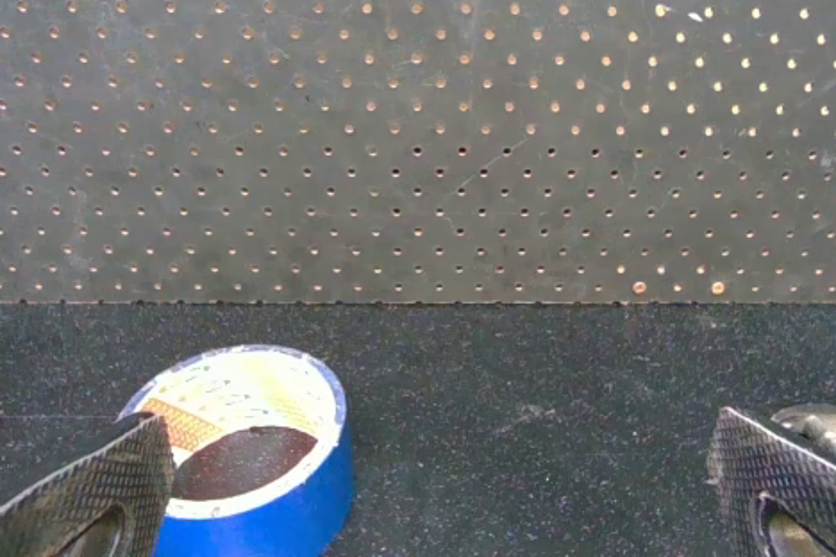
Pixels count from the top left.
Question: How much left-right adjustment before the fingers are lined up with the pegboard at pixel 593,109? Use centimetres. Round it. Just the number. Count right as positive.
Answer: +8

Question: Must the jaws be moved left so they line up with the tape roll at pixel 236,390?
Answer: Yes

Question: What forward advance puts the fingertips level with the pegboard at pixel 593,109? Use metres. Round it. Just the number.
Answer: 0.25

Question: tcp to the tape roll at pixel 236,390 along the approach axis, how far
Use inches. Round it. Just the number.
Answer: 5

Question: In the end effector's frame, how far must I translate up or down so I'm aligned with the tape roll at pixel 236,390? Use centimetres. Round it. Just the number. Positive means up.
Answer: -12

